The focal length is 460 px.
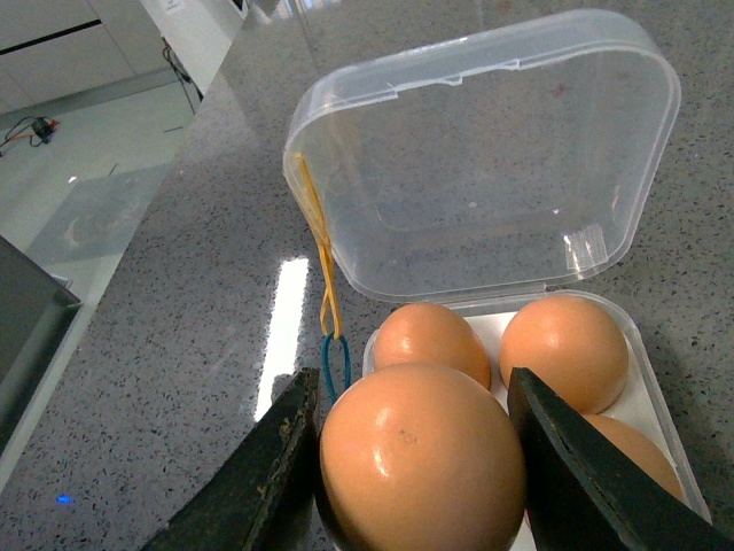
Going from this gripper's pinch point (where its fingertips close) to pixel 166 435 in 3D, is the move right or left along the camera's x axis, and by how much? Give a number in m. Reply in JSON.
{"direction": "left", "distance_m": 0.107}

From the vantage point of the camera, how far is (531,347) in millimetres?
144

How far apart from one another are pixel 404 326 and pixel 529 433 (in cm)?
7.6

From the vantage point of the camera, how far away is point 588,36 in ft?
0.317

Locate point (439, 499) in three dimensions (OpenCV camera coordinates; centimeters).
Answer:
(1.1, 3.5, 7.2)

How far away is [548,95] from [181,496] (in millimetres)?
212

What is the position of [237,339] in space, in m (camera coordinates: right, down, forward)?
(-0.072, 0.032, 0.252)

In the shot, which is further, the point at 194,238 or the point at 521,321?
the point at 194,238

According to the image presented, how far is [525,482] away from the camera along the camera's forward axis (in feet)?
0.259

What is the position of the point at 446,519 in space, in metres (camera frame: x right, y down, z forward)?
(0.012, 0.038, 0.072)

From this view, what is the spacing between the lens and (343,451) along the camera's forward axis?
0.259 feet

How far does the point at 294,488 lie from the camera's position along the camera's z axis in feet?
0.257

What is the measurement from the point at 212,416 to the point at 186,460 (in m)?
0.023

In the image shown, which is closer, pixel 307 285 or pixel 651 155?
pixel 651 155

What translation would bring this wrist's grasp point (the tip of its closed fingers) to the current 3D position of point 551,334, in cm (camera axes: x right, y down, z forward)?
(4.9, -0.6, 4.1)

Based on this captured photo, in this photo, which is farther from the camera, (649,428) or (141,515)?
(141,515)

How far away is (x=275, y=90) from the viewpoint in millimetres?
444

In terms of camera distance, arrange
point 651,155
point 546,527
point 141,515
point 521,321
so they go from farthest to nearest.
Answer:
point 141,515 > point 521,321 > point 651,155 > point 546,527

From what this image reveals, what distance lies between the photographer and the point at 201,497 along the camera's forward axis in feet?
0.211

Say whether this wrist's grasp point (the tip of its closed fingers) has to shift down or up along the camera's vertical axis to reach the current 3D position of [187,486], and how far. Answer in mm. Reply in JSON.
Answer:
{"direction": "down", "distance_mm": 70}

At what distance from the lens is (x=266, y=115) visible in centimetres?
41.5

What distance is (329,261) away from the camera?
15.2 centimetres

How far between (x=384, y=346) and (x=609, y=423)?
0.070 m

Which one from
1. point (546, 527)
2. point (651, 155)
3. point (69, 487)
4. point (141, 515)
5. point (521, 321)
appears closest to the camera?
point (546, 527)

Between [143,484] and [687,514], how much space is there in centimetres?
21.9

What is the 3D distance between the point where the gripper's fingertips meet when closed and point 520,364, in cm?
6.2

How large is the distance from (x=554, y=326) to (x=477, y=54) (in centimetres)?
8.3
